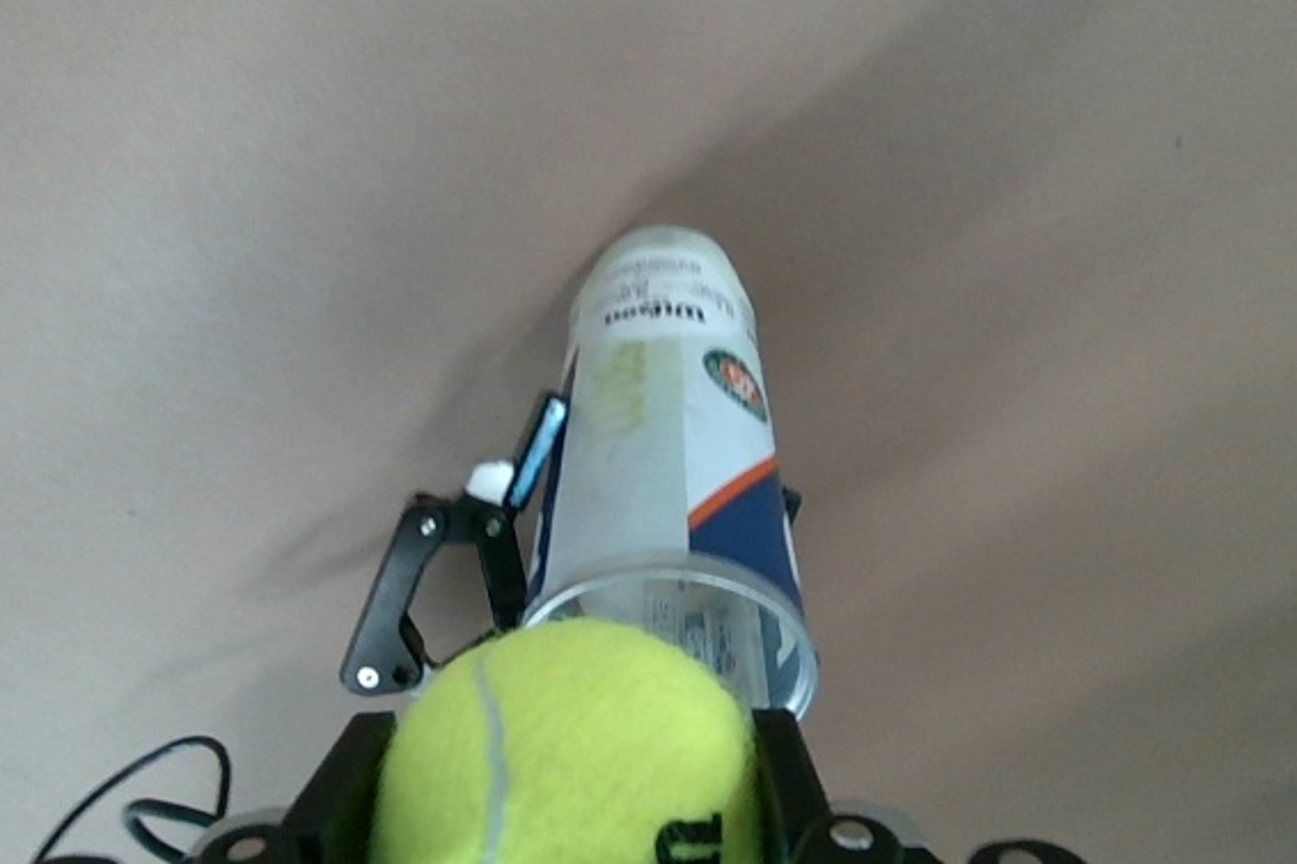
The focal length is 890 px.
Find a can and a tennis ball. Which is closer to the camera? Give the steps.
Can: at (663, 537), depth ≈ 20.0 cm
Tennis ball: at (567, 823), depth ≈ 11.8 cm
Comparison: 11.8 < 20.0
Closer to the camera: tennis ball
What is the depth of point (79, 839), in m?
0.59
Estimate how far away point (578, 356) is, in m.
0.29
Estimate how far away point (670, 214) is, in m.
0.37
